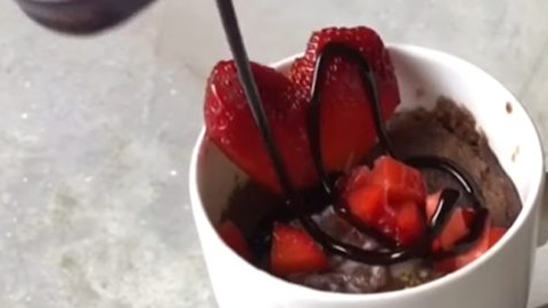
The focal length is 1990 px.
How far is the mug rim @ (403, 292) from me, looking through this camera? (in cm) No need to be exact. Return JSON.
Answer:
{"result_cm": 43}
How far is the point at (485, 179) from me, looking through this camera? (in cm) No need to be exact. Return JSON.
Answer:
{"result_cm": 48}
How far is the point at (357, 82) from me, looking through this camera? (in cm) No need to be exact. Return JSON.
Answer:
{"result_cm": 47}
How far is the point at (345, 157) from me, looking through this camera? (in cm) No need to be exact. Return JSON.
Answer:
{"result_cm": 48}
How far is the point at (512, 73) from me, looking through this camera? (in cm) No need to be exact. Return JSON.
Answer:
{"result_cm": 60}
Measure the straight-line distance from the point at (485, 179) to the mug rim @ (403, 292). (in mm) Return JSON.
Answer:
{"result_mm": 57}
